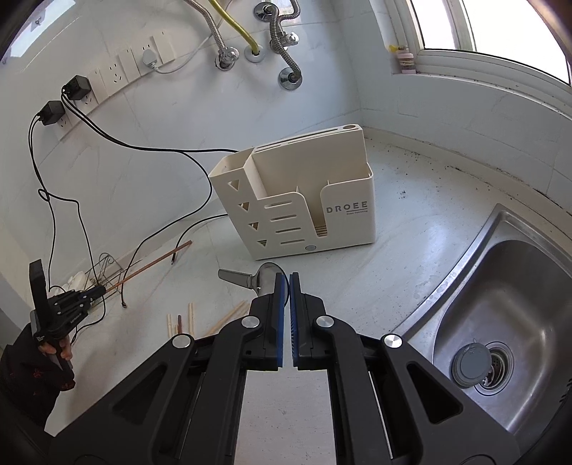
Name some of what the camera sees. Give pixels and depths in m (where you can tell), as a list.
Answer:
- steel sink (508, 304)
- metal spoon (250, 279)
- cream utensil holder (297, 204): 0.289 m

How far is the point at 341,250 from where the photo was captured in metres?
0.337

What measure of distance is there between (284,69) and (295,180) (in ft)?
1.171

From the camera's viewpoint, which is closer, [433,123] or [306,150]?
[306,150]

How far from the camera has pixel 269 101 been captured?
48.6 cm

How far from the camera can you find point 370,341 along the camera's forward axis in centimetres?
7.1

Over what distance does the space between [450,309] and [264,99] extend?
0.567 meters

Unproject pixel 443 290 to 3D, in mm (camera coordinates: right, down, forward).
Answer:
(204, 83, 218)

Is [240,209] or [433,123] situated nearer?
[240,209]

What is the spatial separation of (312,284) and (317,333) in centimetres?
23.7

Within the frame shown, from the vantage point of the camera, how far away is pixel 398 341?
63 millimetres

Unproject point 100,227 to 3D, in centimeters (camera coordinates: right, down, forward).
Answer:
(-48.5, 0.3, 42.9)

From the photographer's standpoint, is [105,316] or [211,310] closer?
[211,310]

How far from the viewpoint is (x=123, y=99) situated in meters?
0.327

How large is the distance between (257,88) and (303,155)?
1.004 feet

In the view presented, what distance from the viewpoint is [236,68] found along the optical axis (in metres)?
0.410

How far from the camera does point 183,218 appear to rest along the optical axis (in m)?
0.529

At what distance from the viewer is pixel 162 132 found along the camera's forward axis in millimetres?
413
